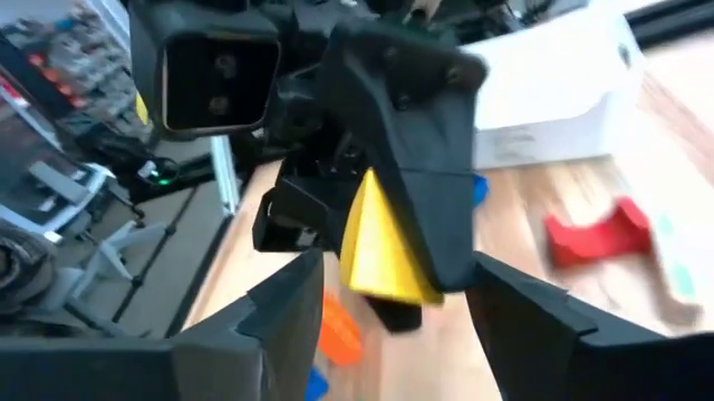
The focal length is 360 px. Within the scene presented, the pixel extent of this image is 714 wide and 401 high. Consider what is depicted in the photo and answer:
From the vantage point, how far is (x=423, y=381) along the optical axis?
0.253m

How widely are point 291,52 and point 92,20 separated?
13.413ft

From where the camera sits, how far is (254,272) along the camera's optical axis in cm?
40.8

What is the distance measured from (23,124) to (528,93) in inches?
95.89

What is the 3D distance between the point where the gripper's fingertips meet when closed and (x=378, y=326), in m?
0.207

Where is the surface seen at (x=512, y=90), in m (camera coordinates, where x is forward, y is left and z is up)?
(0.442, -0.183, 0.138)

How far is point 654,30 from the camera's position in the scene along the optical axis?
41.2 cm

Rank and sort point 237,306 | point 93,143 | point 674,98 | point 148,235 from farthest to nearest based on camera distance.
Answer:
point 148,235 → point 93,143 → point 674,98 → point 237,306

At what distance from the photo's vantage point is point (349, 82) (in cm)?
11.1

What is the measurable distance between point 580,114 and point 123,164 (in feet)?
2.194

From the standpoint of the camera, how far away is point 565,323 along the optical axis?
0.062 m

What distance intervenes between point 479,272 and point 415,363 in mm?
199

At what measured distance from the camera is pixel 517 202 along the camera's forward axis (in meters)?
0.335

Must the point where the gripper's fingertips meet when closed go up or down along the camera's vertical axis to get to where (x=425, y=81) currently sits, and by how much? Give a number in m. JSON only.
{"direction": "up", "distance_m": 0.058}

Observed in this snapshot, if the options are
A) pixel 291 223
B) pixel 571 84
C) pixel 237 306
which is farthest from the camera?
pixel 571 84

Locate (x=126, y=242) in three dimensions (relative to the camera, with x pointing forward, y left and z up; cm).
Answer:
(211.9, 140.7, -23.4)

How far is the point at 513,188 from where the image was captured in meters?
0.348

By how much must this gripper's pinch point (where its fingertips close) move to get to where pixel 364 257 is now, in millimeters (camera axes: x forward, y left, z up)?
(-5, 10, 3)

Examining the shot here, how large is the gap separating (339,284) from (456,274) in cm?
26.1

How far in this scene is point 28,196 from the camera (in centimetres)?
178.7

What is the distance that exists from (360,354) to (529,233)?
17.3 centimetres

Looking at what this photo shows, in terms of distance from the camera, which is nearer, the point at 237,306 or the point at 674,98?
the point at 237,306

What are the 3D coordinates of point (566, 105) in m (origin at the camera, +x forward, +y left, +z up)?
(0.394, -0.222, 0.108)

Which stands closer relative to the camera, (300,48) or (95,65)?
(300,48)

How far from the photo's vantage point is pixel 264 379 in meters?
0.061

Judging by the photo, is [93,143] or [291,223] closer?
[291,223]

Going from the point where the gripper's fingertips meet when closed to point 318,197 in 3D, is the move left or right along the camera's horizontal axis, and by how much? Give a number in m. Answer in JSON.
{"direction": "left", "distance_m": 0.029}
